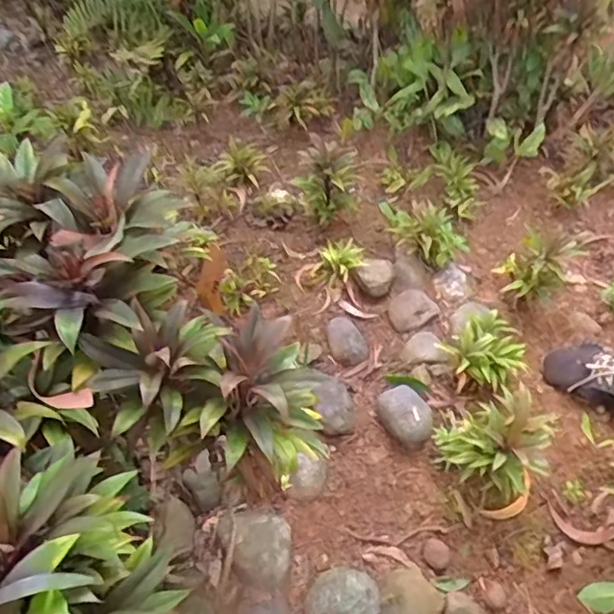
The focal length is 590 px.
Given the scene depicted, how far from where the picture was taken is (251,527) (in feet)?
2.797

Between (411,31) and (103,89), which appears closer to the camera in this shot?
(103,89)

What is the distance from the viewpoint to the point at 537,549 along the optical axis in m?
0.897

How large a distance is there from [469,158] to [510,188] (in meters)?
0.180

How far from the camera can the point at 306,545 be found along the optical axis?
889 mm

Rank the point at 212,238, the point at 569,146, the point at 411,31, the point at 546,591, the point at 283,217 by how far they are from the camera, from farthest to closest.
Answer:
the point at 411,31, the point at 569,146, the point at 283,217, the point at 212,238, the point at 546,591

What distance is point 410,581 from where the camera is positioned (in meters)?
0.844

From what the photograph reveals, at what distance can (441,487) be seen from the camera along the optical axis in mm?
951

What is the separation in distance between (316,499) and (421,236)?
0.573 meters

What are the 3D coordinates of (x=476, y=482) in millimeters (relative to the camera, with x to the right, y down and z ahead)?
(265, 274, 926)

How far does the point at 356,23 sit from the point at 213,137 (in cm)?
69.4

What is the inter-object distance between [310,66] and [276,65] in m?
0.111

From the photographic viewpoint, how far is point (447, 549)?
893 millimetres

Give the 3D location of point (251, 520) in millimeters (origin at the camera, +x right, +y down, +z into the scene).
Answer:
(-81, 311, 863)

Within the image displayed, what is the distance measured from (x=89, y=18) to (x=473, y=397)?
51.65 inches

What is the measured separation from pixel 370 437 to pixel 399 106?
95.6cm

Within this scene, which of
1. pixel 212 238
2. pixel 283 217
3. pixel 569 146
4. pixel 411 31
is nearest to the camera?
pixel 212 238

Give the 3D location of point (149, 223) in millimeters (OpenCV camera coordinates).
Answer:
(-147, -78, 552)

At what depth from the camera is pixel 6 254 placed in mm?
540

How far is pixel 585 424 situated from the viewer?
0.957 meters

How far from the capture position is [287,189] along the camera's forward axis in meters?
1.473

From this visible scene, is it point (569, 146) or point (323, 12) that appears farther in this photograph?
point (323, 12)
